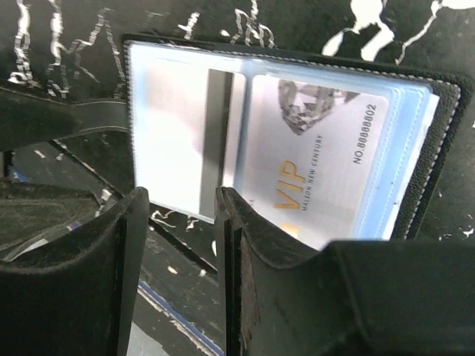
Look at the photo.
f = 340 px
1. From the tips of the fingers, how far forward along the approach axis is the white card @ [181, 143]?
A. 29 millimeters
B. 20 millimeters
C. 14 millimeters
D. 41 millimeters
D.
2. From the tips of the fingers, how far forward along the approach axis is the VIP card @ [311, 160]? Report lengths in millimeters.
8 millimeters.
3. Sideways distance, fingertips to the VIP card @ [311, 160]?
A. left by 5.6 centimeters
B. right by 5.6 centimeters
B.
